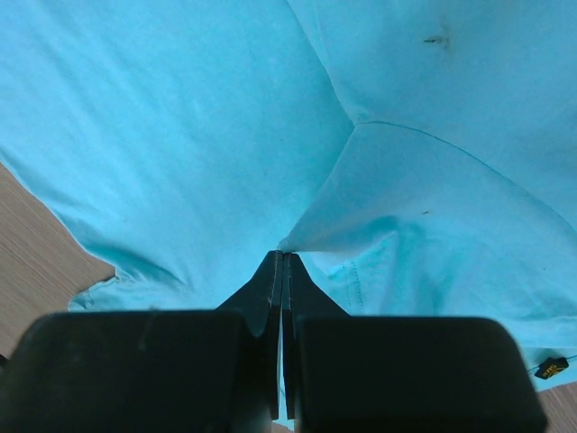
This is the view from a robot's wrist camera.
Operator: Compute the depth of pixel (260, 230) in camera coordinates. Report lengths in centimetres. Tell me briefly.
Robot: In camera coordinates, pixel (260, 230) has a depth of 22.6 centimetres.
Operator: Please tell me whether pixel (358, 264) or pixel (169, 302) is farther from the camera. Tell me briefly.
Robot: Of pixel (358, 264) and pixel (169, 302), the one with the larger depth is pixel (169, 302).
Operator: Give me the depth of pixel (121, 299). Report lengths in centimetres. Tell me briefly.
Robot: The range from the camera to pixel (121, 299) is 27.5 centimetres.
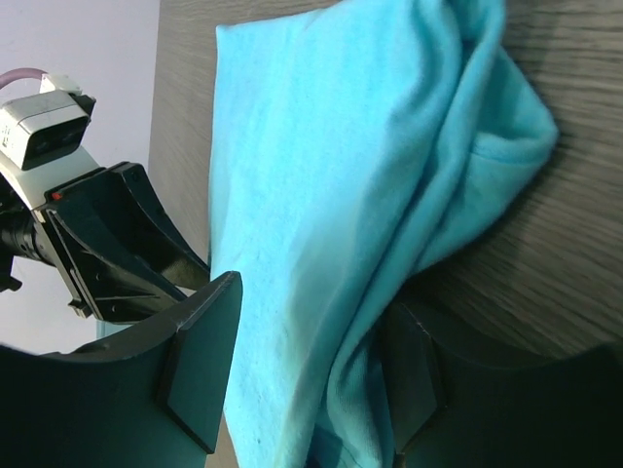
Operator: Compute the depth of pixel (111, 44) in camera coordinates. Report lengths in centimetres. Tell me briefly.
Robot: In camera coordinates, pixel (111, 44) has a depth of 64.3 centimetres.
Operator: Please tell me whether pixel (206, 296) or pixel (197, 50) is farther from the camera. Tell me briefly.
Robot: Of pixel (206, 296) and pixel (197, 50), the one with the larger depth is pixel (197, 50).
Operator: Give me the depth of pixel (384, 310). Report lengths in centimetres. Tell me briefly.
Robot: The range from the camera to pixel (384, 310) is 12.8 centimetres.
